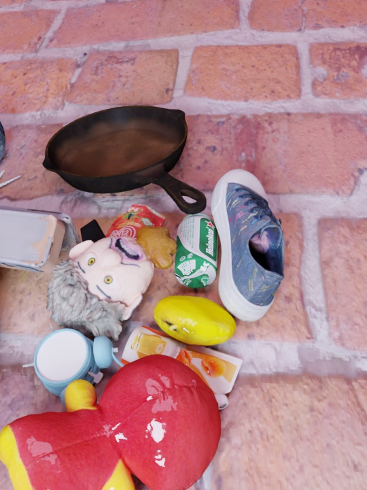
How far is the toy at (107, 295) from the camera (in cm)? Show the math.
Edges: (48, 286), (149, 286)
Physical size ≈ 11.9 cm
Size in the image = 149 − 48 = 101 px
Focal length ≈ 620 px
Distance from the camera = focal length × physical size / size in the image = 620 × 11.9 / 101 = 73.0 cm
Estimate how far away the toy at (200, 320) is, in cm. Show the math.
Edges: (154, 316), (236, 324)
Physical size ≈ 9.4 cm
Size in the image = √((236 − 154)² + (324 − 316)²) = 82 px
Distance from the camera = focal length × physical size / size in the image = 620 × 9.4 / 82 = 71.1 cm
